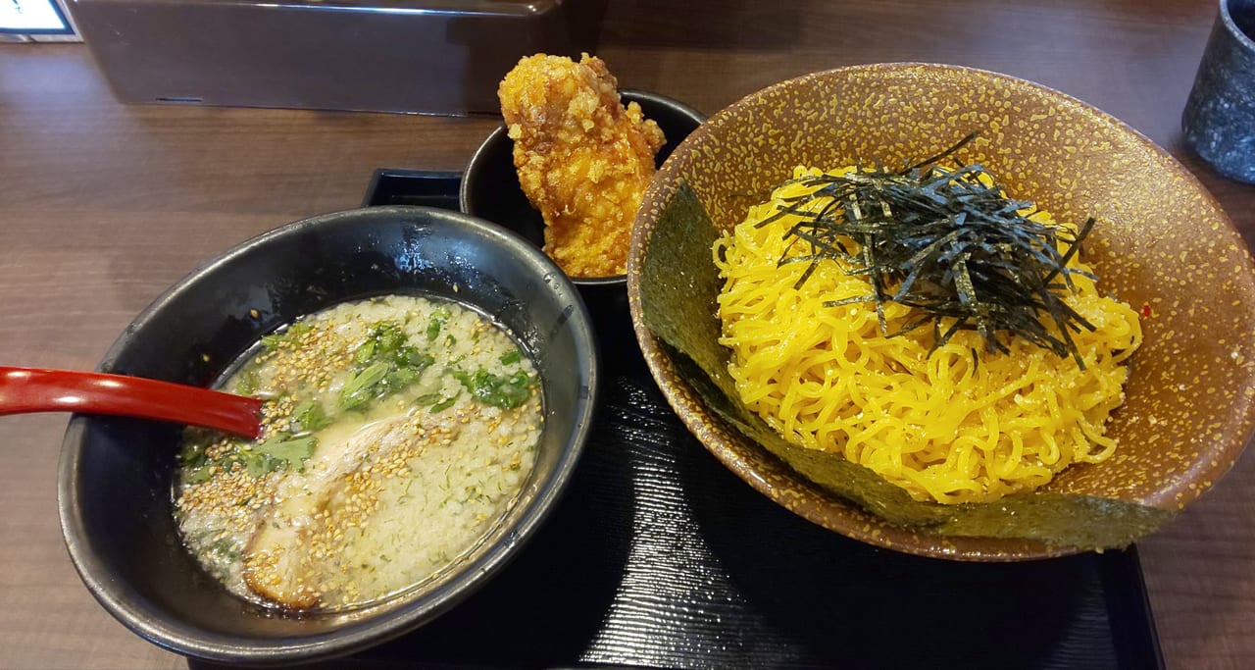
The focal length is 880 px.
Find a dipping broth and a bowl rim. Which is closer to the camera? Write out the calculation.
Dipping broth: at (362, 454), depth: about 30.3 cm
Bowl rim: at (388, 615), depth: about 24.3 cm
Comparison: 24.3 < 30.3
Closer to the camera: bowl rim
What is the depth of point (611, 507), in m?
0.315
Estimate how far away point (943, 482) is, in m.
0.265
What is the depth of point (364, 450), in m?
0.304
